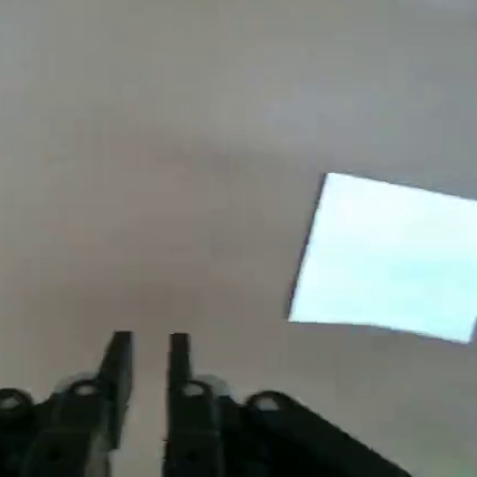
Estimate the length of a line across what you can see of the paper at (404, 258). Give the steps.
True span ≈ 20.5 cm
Edges: (392, 327), (418, 189)
Span in pixels = √((418 - 392)² + (327 - 189)²) = 140 px
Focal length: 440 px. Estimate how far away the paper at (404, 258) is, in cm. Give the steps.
Depth = focal length × true span / span in pixels = 440 × 20.5 / 140 = 64.4 cm
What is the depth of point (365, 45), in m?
0.53
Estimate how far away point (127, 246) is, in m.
0.53
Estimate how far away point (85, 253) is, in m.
0.52
